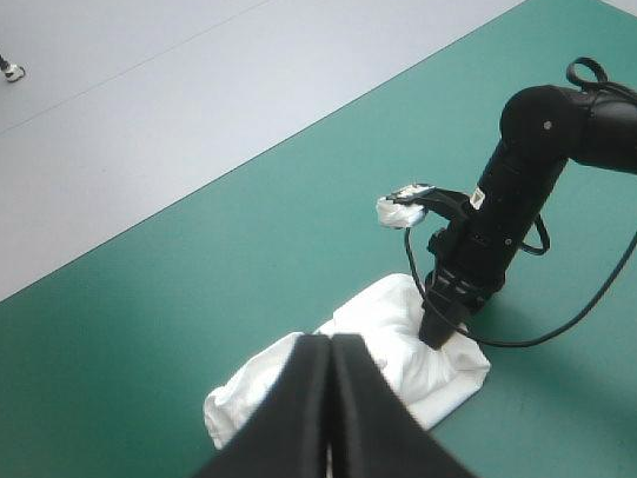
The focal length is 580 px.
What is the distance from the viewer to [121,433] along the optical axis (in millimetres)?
571

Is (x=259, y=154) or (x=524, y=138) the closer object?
(x=524, y=138)

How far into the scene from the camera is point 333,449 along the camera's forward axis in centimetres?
10.3

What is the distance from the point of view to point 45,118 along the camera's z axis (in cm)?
93.6

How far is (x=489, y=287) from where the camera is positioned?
50.4 centimetres

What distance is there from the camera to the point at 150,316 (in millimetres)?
646

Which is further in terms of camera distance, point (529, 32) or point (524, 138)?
point (529, 32)

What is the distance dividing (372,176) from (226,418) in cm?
34.0

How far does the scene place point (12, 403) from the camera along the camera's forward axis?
608 millimetres

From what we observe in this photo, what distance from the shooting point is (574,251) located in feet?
2.02

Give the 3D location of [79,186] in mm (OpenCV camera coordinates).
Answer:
(-336, -74, 828)

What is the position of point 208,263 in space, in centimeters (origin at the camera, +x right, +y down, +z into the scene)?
(-12.7, 2.8, 67.9)

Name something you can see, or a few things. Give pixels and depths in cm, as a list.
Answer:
- T-shirt [428, 370]: 55.5 cm

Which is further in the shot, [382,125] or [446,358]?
[382,125]

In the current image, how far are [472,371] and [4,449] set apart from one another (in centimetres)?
45.5

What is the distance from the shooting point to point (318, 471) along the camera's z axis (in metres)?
0.07

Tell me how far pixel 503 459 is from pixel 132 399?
35.4cm

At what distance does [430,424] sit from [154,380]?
0.905 ft
